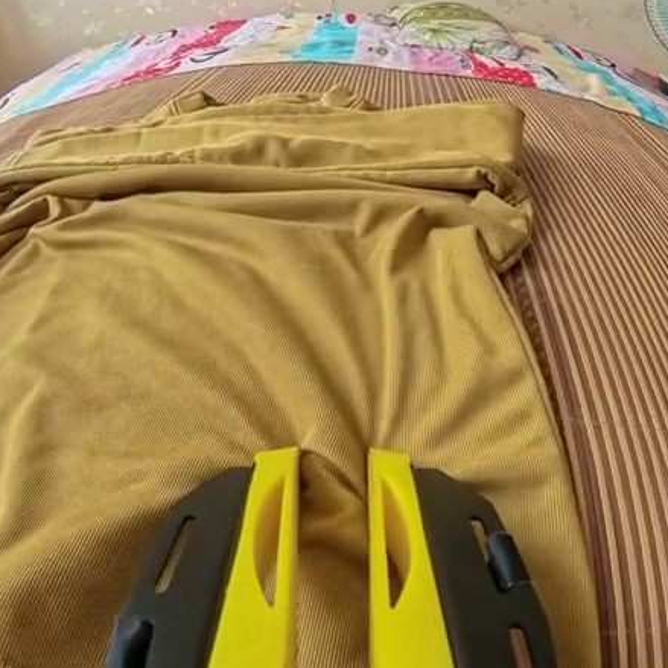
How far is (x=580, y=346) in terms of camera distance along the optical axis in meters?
0.23

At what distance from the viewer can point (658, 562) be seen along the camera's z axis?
13.3 cm

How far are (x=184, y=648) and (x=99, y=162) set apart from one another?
0.40m

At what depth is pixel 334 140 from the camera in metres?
0.37

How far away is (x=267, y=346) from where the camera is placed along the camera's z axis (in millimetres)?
198

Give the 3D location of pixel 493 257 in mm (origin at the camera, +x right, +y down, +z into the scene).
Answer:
(101, -53, 269)

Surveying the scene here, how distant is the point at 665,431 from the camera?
0.18 m

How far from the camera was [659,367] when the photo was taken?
8.47 inches

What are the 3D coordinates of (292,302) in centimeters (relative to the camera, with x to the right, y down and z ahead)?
(-2.1, -1.7, 22.3)

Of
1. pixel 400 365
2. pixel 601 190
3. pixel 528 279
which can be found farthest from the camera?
pixel 601 190

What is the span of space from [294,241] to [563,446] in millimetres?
186

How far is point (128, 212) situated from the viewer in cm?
29.1

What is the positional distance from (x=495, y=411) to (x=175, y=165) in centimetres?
29.5

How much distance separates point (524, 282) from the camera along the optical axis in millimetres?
267

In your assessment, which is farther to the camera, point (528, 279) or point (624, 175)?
point (624, 175)

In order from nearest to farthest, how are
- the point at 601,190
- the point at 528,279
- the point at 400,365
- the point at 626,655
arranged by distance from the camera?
the point at 626,655
the point at 400,365
the point at 528,279
the point at 601,190

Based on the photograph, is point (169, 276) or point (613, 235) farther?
point (613, 235)

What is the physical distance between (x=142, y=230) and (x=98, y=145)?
0.20 m

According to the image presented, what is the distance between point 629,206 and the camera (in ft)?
1.22

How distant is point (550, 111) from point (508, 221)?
1.427 feet

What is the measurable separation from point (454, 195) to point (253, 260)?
16.4cm

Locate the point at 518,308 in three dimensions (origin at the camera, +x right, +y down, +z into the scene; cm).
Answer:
(10.9, -2.0, 24.8)

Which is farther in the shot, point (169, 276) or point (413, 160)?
point (413, 160)
